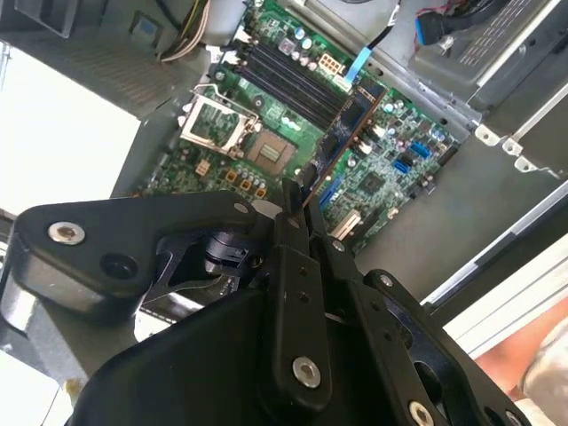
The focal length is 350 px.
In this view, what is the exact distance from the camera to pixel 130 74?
0.833 ft

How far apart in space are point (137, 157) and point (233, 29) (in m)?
0.153

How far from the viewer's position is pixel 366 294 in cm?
9.3

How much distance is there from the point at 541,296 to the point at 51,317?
0.940 feet

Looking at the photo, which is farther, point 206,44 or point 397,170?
point 397,170

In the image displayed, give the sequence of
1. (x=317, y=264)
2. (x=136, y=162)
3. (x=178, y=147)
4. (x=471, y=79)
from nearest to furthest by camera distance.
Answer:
(x=317, y=264) < (x=471, y=79) < (x=136, y=162) < (x=178, y=147)

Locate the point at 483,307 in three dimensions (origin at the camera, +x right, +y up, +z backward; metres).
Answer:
(0.145, -0.069, -0.253)

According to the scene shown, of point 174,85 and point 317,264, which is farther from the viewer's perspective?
point 174,85

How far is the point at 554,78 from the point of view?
0.296m

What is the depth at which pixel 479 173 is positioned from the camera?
0.316 m

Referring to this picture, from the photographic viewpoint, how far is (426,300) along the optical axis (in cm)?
26.7

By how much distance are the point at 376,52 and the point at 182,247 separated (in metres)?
0.306

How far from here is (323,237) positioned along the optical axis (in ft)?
0.409

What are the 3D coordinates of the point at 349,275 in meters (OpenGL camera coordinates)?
(0.020, -0.020, -0.108)

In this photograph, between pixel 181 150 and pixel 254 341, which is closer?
pixel 254 341

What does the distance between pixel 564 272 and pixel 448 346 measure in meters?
0.195

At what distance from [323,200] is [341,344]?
1.006 feet

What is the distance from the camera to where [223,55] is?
0.319m

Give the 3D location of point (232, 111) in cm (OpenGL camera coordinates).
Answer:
(-4.9, 9.6, -33.3)

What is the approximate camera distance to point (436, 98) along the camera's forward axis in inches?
13.57

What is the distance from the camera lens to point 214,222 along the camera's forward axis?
100mm

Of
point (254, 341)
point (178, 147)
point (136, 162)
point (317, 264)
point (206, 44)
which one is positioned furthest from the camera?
point (178, 147)

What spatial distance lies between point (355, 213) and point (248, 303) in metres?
0.321
